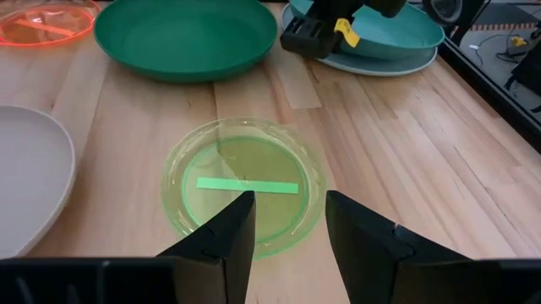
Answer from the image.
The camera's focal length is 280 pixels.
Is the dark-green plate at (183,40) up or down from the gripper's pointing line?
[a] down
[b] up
[b]
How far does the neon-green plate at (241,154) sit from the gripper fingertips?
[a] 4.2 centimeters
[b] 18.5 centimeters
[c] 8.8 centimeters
[b]
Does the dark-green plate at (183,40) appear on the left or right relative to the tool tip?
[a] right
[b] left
[b]
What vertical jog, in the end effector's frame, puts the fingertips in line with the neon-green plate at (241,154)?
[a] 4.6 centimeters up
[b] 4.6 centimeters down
[b]
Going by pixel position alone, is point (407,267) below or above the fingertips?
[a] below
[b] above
[a]
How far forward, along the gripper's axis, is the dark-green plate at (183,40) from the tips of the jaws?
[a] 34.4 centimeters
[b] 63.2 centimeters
[a]
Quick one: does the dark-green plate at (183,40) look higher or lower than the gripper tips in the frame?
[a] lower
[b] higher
[b]
